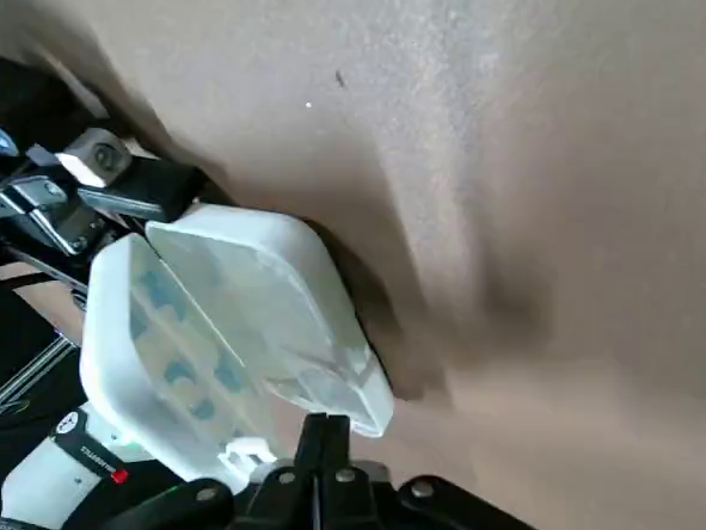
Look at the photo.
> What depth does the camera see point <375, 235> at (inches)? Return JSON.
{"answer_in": 4.9}
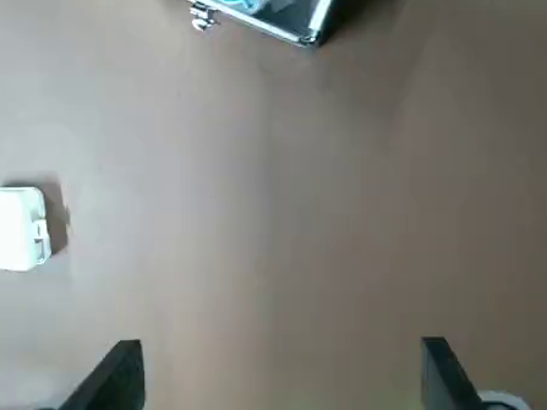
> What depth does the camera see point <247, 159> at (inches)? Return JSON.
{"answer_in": 25.3}
